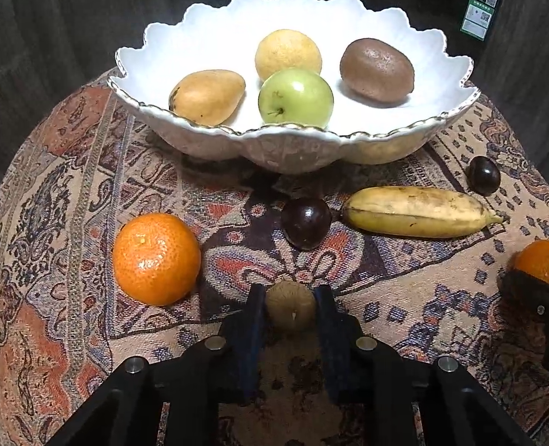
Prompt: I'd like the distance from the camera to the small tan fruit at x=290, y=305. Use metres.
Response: That's 0.109 metres.

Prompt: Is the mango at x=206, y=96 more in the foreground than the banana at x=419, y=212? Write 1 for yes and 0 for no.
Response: 0

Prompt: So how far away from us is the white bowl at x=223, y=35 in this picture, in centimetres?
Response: Looks like 23.6 centimetres.

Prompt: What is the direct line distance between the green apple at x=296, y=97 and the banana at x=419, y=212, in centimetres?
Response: 9.5 centimetres

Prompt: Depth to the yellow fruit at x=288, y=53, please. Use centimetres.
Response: It's about 16.8 centimetres away.

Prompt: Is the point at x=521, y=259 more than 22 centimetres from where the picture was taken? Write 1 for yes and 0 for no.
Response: 0

